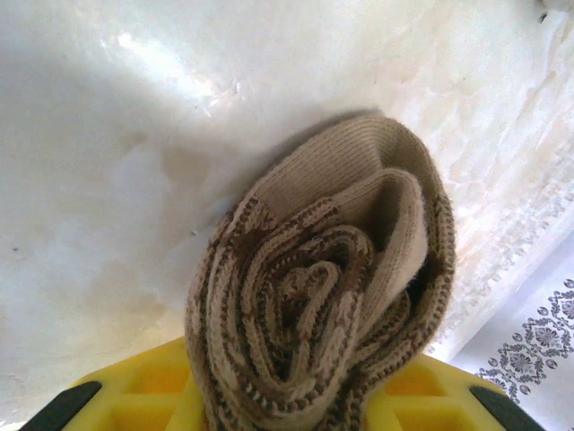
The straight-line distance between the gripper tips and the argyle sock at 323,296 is 3.4 cm.
